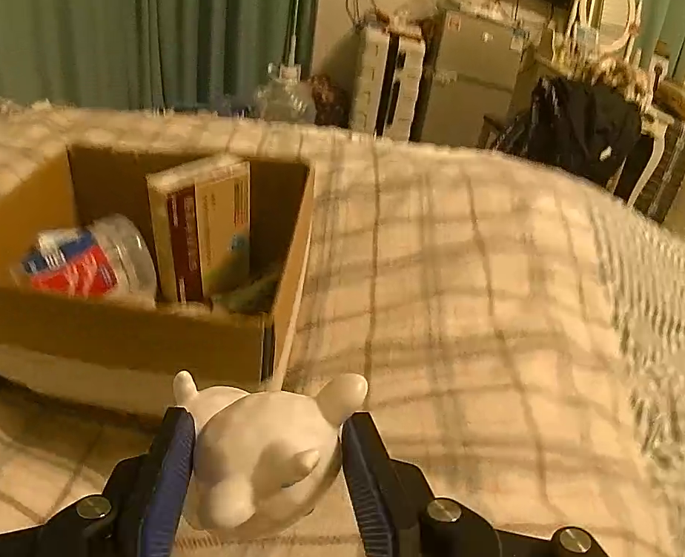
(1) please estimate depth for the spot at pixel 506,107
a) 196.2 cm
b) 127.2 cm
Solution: a)
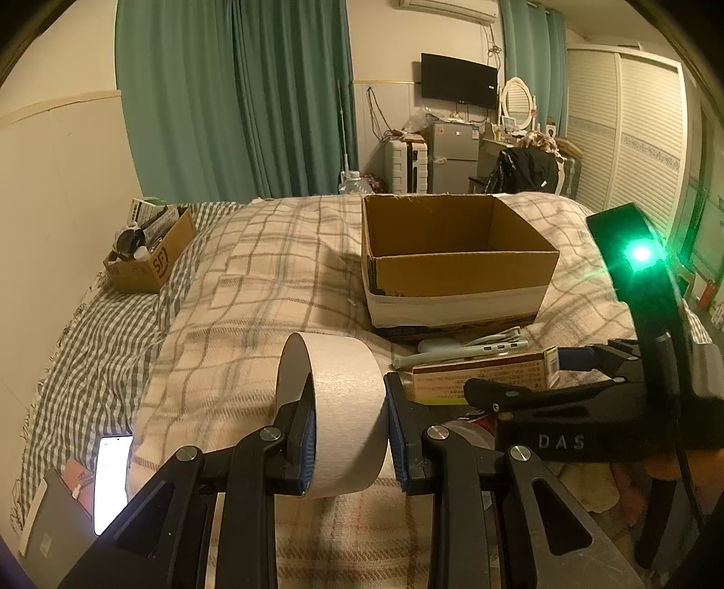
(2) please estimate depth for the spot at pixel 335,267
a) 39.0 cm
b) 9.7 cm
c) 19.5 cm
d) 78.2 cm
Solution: a)
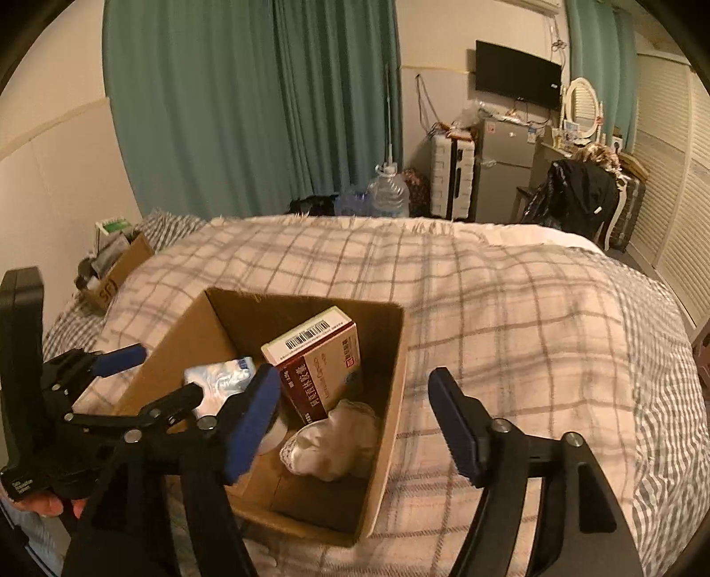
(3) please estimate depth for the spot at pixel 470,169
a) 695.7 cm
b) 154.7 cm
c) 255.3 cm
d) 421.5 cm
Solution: b)
